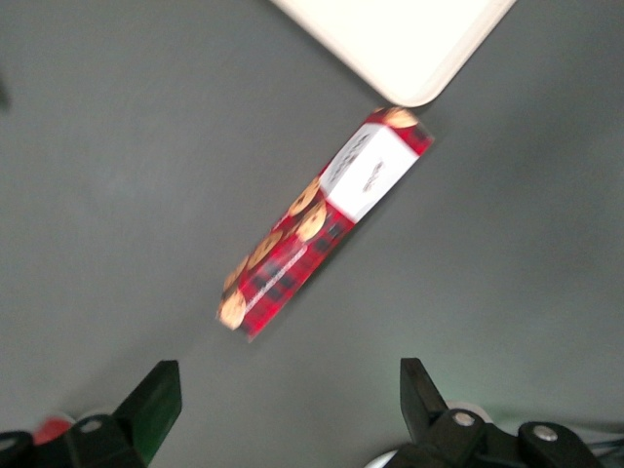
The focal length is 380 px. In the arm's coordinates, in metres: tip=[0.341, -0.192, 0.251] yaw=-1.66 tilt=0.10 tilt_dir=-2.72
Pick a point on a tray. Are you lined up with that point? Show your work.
Tray: pixel (410, 48)
Where the gripper would land: (290, 253)
Gap right in the image ≈ 0.120 m
Gap up in the image ≈ 0.178 m
Image right, in the arm's axes = (cos(yaw), sin(yaw)) = (cos(-1.66), sin(-1.66)) = (-0.089, -0.996)
Image up, in the arm's axes = (-sin(yaw), cos(yaw)) = (0.996, -0.089)
Move = gap right × image right + gap up × image up = 0.120 × (-0.089, -0.996) + 0.178 × (0.996, -0.089) = (0.167, -0.135) m
Target = tip + move = (0.341, -0.192) + (0.167, -0.135) = (0.508, -0.327) m
Length of the move = √(0.167² + (-0.135)²) = 0.215 m
Lined up (within 0.02 m)? 0.215 ≥ 0.02, so no
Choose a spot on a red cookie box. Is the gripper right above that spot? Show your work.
Red cookie box: pixel (326, 220)
Where the gripper would land: (290, 253)
Gap right in the image ≈ 0.031 m
Gap up in the image ≈ 0.027 m
Image right, in the arm's axes = (cos(yaw), sin(yaw)) = (cos(-1.66), sin(-1.66)) = (-0.089, -0.996)
Image up, in the arm's axes = (-sin(yaw), cos(yaw)) = (0.996, -0.089)
Move = gap right × image right + gap up × image up = 0.031 × (-0.089, -0.996) + 0.027 × (0.996, -0.089) = (0.024, -0.033) m
Target = tip + move = (0.341, -0.192) + (0.024, -0.033) = (0.365, -0.225) m
Length of the move = √(0.024² + (-0.033)²) = 0.041 m
Lined up (within 0.02 m)? 0.041 ≥ 0.02, so no
